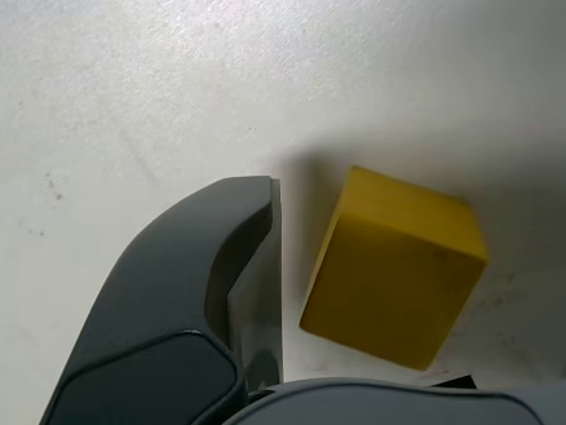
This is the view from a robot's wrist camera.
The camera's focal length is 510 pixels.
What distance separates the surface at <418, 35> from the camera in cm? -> Estimated at 14.2 centimeters.
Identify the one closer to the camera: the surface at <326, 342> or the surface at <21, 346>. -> I'd say the surface at <326, 342>.
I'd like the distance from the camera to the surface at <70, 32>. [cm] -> I'd estimate 16.0 centimeters.
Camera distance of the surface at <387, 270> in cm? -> The camera is 12.0 centimeters from the surface at <387, 270>.
